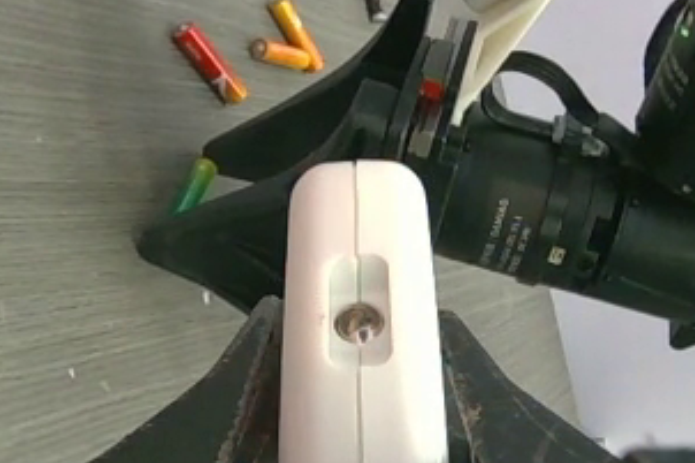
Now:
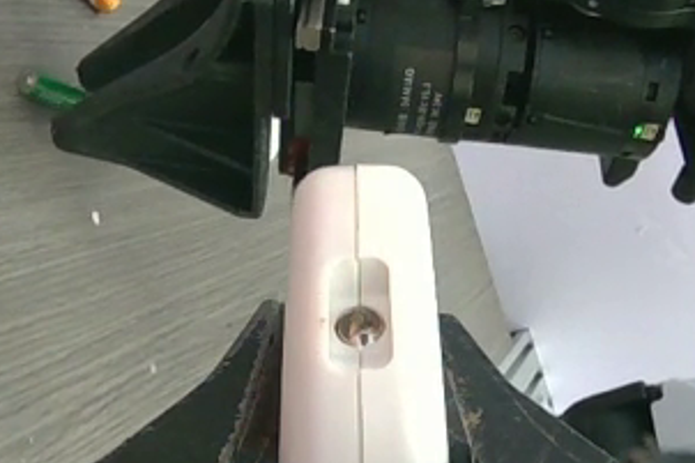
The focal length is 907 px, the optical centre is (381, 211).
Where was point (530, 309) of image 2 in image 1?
[606, 420]
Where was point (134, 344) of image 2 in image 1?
hidden
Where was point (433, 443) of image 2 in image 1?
on the gripper
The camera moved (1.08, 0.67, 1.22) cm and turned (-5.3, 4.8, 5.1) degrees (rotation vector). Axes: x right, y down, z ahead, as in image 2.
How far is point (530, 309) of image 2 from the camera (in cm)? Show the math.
Same point in image 1: (606, 420)
Lens distortion: small
With the camera's turn undone = (606, 420) rotated by (5.3, -4.8, -5.1) degrees = (537, 314)
Shift in x = 537 - 530 = 7 px, too small to triangulate
Depth by eye ≈ 87.4 cm
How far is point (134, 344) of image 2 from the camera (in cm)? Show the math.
Same point in image 1: hidden, so can't triangulate
Depth by eye ≈ 34.6 cm
